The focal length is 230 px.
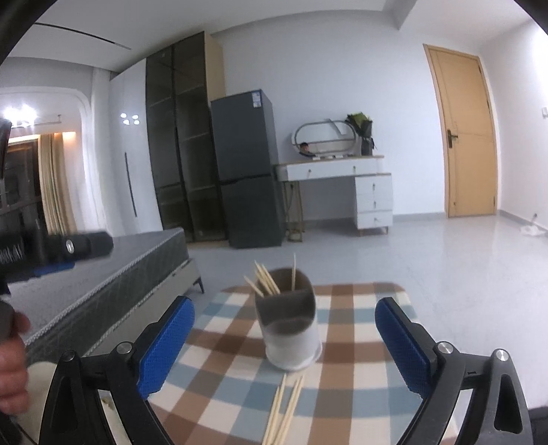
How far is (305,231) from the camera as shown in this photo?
7.818 feet

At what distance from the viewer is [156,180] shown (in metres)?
2.222

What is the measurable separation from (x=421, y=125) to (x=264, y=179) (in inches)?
71.52

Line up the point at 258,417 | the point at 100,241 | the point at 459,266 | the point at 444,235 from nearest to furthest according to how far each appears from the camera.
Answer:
the point at 100,241
the point at 258,417
the point at 459,266
the point at 444,235

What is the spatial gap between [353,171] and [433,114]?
53.37 inches

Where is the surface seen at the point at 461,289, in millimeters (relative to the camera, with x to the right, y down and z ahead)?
(1053, 368, 939)

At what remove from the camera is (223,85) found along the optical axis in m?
2.215

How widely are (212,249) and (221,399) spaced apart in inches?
77.84

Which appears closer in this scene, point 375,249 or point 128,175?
point 375,249

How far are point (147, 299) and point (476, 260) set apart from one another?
6.756 ft

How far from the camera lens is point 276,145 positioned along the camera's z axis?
2342 mm

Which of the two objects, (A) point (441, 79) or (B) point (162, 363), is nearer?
(B) point (162, 363)

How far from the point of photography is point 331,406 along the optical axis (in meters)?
0.282

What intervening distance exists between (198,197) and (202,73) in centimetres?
126.9

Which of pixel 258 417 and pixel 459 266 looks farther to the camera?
pixel 459 266

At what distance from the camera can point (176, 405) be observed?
30.0cm

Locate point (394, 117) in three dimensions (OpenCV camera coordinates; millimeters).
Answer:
(1252, -1134, 2022)

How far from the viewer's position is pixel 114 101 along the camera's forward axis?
6.796 ft

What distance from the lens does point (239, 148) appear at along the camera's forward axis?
1.879 metres

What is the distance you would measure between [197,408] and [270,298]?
25.9 cm

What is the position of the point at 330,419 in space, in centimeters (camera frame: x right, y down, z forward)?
(8.4, 31.0, 25.6)

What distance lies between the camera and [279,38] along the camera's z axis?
2007 mm

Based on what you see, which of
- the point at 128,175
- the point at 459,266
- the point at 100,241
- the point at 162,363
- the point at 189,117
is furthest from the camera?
the point at 128,175
